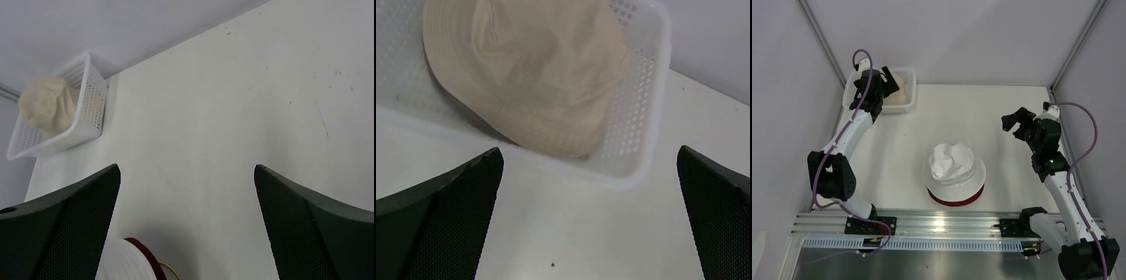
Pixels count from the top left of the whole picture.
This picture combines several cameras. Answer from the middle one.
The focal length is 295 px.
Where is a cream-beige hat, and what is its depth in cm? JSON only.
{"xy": [529, 56], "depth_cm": 27.2}
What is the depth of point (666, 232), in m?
0.412
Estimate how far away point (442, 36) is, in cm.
32.9
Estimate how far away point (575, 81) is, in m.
0.293
